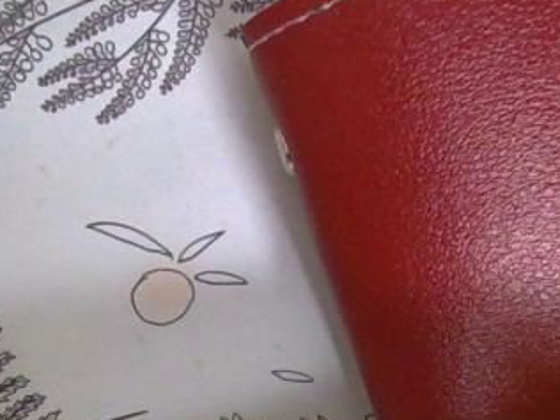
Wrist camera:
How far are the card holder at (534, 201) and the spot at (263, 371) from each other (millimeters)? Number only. 41
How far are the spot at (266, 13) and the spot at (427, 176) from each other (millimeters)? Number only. 27
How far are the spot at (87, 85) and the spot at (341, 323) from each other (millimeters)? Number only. 48
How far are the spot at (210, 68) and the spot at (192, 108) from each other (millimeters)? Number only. 6
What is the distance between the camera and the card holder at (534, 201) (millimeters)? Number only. 84
